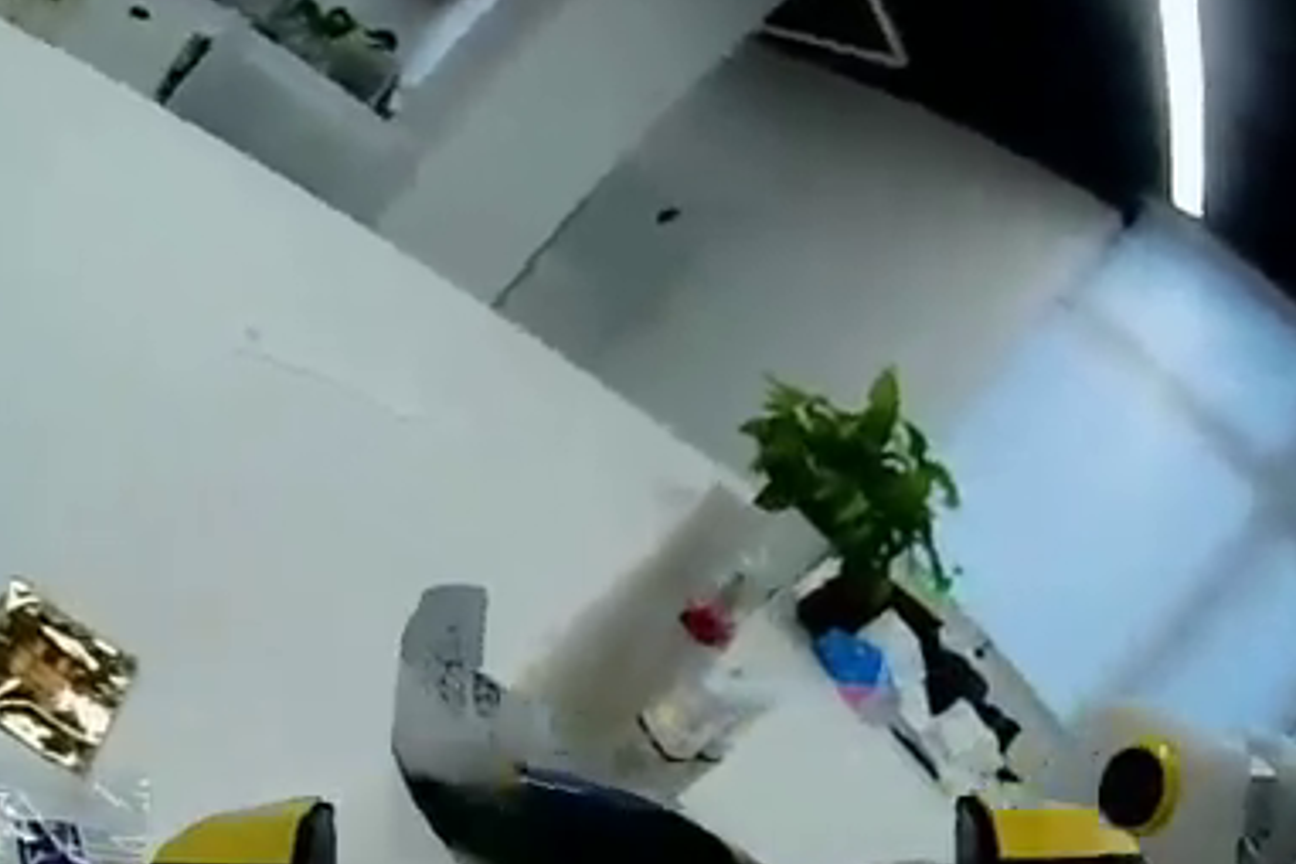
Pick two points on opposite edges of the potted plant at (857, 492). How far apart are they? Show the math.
True size ≈ 33.8 cm
Endpoints: (823, 396), (894, 598)
Apparent size = √((894 − 823)² + (598 − 396)²) = 214 px
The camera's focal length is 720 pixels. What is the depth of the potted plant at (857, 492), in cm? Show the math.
Distance from the camera = focal length × true size ÷ apparent size = 720 × 33.8 ÷ 214 = 113.7 cm
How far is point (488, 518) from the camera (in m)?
0.582
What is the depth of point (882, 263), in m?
2.588
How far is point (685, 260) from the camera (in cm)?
308.5
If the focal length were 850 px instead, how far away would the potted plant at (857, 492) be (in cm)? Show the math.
Distance from the camera = focal length × true size ÷ apparent size = 850 × 33.8 ÷ 214 = 134.3 cm
